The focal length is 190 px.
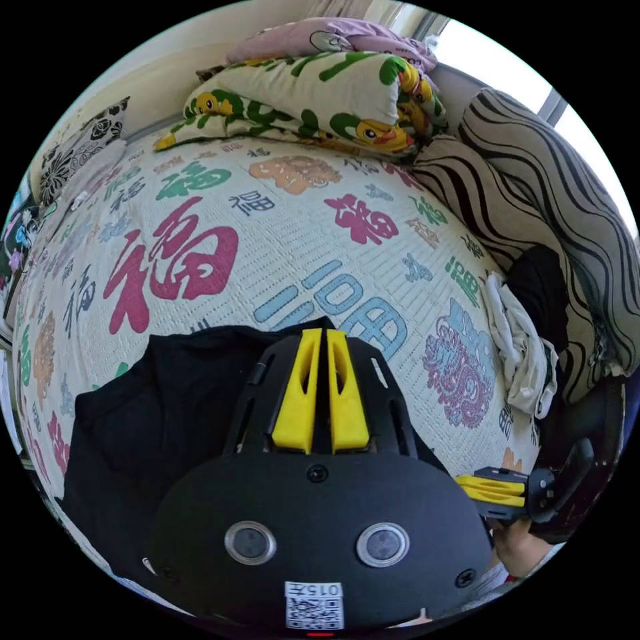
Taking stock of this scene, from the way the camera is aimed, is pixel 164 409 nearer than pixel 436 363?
Yes

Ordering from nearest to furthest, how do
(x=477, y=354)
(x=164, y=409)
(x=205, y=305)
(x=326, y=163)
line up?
(x=164, y=409)
(x=205, y=305)
(x=477, y=354)
(x=326, y=163)

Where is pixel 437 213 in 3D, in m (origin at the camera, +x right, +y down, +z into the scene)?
(0.388, -0.380, 0.489)

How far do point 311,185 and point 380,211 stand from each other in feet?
0.589

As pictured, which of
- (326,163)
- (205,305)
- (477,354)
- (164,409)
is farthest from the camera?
(326,163)

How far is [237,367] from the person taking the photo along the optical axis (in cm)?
20.6

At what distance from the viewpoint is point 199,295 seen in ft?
0.755

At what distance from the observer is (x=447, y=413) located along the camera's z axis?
25.2 cm

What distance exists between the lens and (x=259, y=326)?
9.24 inches

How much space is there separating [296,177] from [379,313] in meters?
0.400

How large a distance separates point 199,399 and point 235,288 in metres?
0.154

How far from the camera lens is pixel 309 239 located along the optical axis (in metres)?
0.304

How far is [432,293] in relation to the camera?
0.332 m

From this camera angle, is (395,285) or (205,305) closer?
(205,305)

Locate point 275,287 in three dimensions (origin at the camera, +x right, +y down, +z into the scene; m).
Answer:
(-0.066, -0.056, 0.259)

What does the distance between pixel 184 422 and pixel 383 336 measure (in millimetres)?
291

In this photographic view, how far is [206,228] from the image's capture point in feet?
0.902

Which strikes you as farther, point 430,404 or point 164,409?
point 430,404

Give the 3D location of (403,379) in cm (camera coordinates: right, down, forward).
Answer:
(11.9, 7.8, 25.4)

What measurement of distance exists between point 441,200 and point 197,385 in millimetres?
884

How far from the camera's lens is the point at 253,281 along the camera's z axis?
0.255 metres

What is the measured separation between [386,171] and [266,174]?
440 mm

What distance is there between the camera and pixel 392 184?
1.579 feet
